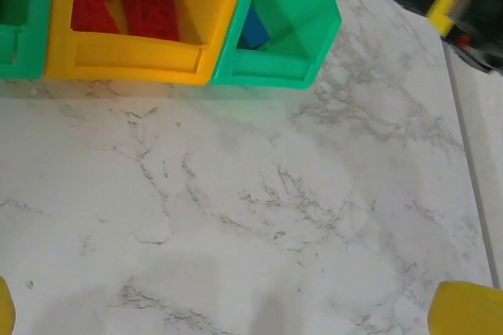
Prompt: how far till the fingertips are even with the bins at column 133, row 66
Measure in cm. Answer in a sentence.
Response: It's 19.8 centimeters.

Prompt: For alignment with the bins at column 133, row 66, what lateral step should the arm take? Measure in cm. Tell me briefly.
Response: 5.8 centimeters to the left, roughly.

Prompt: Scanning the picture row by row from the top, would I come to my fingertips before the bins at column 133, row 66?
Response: No.

